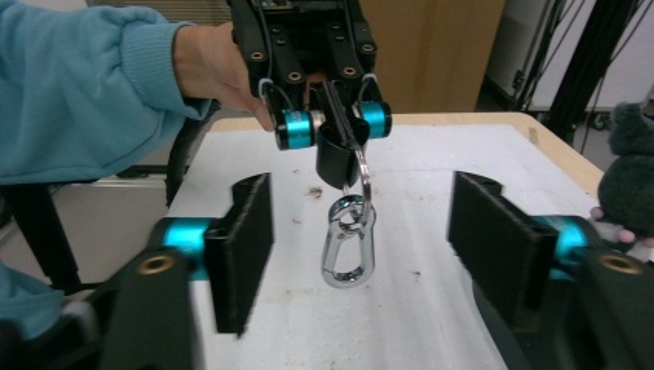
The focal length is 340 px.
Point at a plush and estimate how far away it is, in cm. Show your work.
Position in the image: (623, 215)
Edge pixels: (622, 104), (622, 244)
Apparent span = 244 - 104 = 140 px
True span ≈ 10.5 cm
Depth = focal length · true span / apparent span = 340 · 10.5 / 140 = 25.5 cm
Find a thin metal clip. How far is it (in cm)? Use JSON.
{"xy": [350, 205], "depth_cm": 12.6}
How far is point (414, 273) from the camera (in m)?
0.312
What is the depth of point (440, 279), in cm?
30.7
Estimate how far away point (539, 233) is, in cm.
7.1
